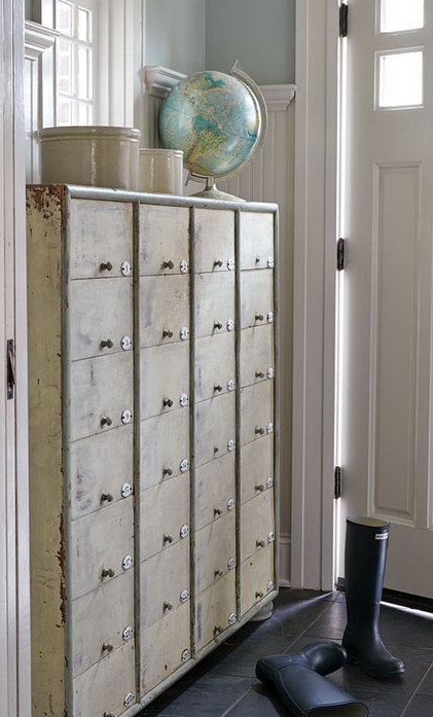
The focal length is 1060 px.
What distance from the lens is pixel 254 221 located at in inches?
147

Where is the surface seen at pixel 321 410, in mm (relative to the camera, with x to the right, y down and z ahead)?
(426, 213, 4286)

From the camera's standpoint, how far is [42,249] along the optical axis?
260 centimetres

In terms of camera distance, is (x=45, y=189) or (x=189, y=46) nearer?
(x=45, y=189)

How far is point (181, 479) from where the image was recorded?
325 cm

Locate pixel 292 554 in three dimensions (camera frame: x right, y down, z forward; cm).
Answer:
(32, 81, 440)

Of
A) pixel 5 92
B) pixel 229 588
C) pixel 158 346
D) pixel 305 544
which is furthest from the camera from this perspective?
pixel 305 544

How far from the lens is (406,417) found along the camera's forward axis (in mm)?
4133

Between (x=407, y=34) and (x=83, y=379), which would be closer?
(x=83, y=379)

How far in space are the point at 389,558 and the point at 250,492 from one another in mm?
779

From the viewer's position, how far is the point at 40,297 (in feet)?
8.59

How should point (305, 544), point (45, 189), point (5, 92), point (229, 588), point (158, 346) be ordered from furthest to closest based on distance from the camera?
point (305, 544) > point (229, 588) > point (158, 346) > point (45, 189) > point (5, 92)

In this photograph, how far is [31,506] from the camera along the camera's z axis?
2.67m

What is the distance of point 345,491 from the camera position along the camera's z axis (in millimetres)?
4311

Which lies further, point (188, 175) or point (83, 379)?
point (188, 175)

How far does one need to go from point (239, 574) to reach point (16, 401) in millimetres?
1903

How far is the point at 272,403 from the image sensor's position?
3983mm

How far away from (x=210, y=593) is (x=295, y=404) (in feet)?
3.56

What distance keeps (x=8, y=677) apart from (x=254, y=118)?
7.59 ft

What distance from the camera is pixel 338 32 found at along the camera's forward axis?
162 inches

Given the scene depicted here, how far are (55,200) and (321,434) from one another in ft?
6.63

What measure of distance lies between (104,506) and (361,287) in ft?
5.82

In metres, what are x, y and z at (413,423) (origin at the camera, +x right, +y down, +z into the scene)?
(0.77, 0.25, 4.12)
